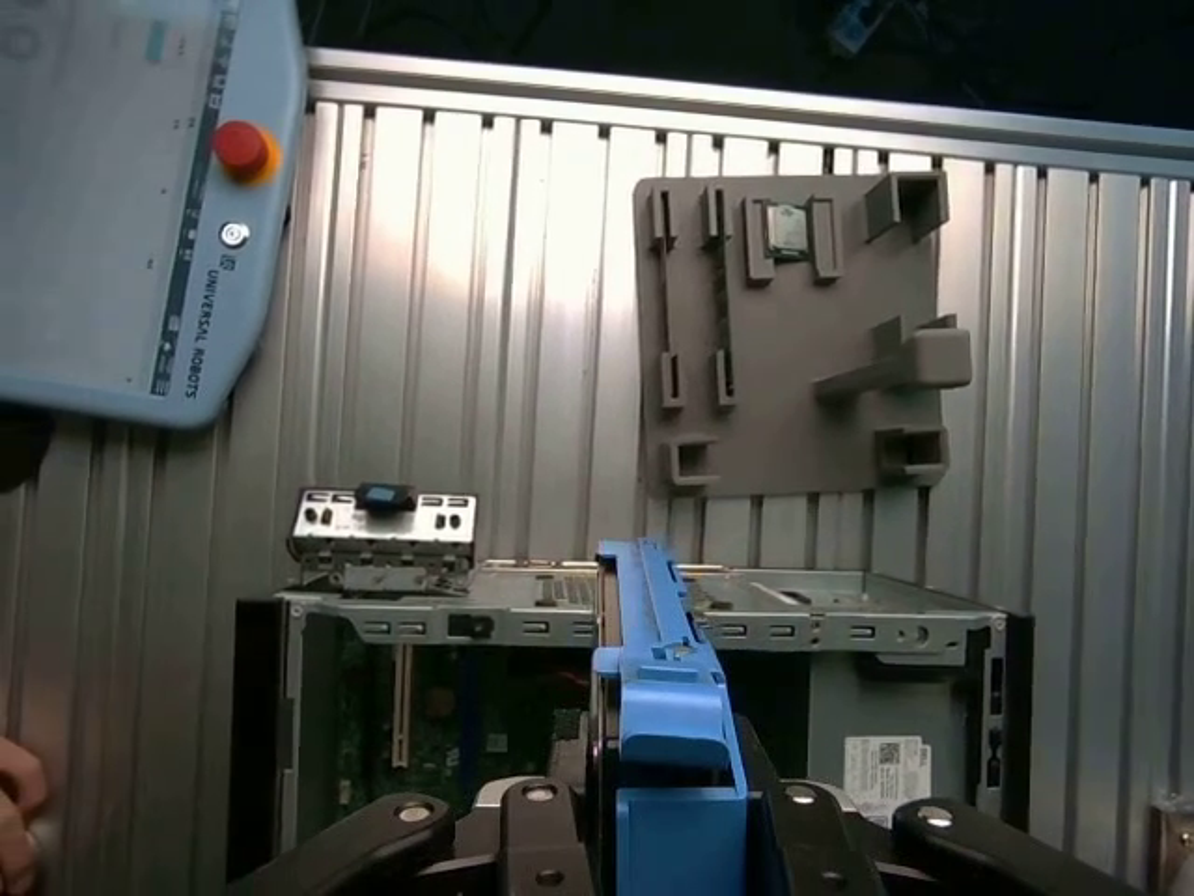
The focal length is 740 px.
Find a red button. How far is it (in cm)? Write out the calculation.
Pixel: (243, 148)
Edge pixels: (241, 122), (241, 180)
Size in the image = 180 - 122 = 58 px
Physical size ~ 3.3 cm
Depth = focal length * physical size / size in the image = 740 * 3.3 / 58 = 42.1 cm
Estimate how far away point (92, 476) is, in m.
0.478
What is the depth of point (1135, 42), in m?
1.397
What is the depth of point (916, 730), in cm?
34.9
